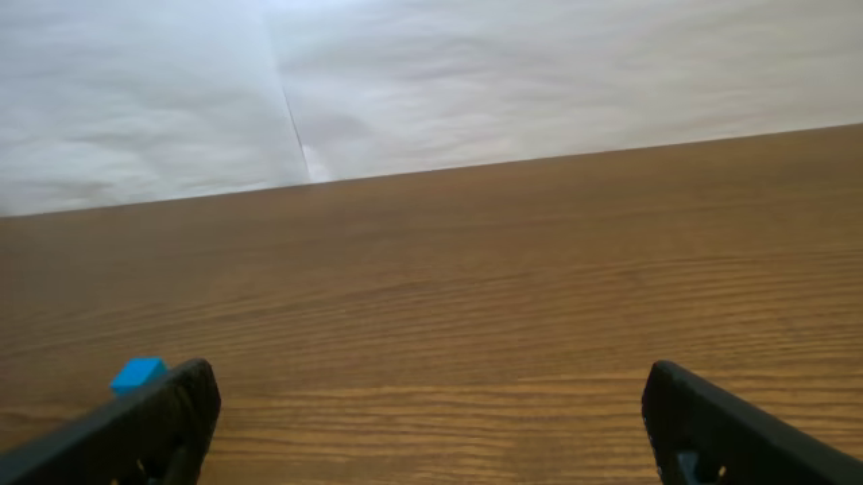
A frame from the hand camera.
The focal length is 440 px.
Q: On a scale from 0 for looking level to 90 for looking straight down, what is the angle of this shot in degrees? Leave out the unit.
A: 32
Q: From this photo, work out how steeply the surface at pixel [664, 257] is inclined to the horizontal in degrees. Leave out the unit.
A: 0
